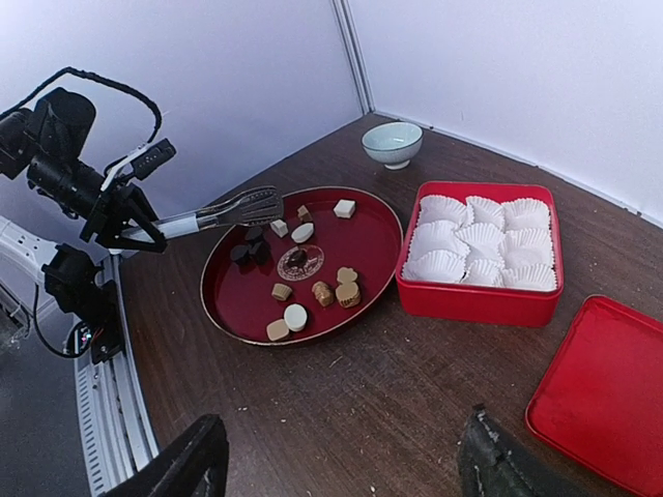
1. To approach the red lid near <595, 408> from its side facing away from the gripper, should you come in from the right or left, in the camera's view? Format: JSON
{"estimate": "right"}
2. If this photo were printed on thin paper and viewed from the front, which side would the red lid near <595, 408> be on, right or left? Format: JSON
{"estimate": "right"}
